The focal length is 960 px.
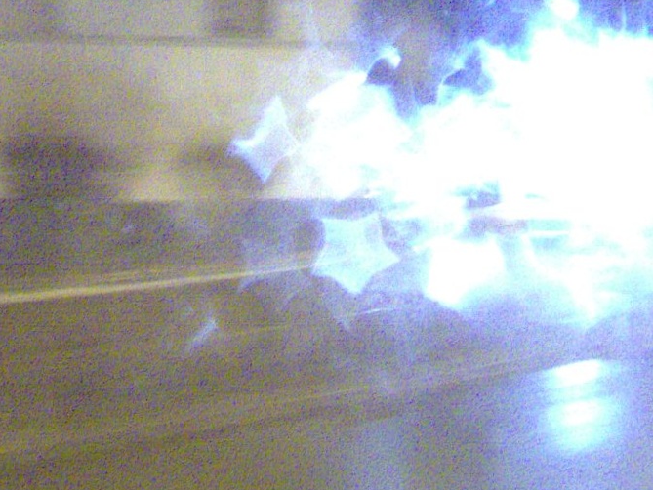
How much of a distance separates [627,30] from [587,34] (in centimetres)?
232

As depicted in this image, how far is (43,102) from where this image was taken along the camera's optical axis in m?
14.1

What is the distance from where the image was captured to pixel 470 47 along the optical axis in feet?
132

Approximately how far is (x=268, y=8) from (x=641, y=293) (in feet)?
46.0

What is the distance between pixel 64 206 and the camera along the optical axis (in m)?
12.0

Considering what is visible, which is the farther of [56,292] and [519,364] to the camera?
[56,292]

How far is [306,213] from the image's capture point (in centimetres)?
1652

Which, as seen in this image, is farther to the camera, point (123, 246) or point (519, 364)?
point (123, 246)

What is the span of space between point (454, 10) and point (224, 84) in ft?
76.7

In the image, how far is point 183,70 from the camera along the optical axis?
2281 cm

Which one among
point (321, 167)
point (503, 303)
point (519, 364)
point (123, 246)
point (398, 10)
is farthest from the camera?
point (398, 10)

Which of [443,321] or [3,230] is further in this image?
[3,230]

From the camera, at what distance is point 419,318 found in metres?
9.27

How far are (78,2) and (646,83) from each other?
122 feet

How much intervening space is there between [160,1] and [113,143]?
29.0ft

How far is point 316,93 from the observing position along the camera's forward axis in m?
23.5

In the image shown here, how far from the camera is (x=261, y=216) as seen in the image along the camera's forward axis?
15.2 metres

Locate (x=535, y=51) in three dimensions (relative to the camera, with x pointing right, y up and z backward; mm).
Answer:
(9346, 8425, -43246)

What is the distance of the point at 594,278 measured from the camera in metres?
13.3

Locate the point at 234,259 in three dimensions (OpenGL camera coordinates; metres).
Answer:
(-1.39, -0.20, -14.39)

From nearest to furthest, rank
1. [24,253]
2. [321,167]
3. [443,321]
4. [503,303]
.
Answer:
[443,321]
[503,303]
[24,253]
[321,167]

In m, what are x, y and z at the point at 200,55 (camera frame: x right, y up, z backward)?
(-3.06, 4.41, -22.90)

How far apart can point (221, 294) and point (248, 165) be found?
247 inches
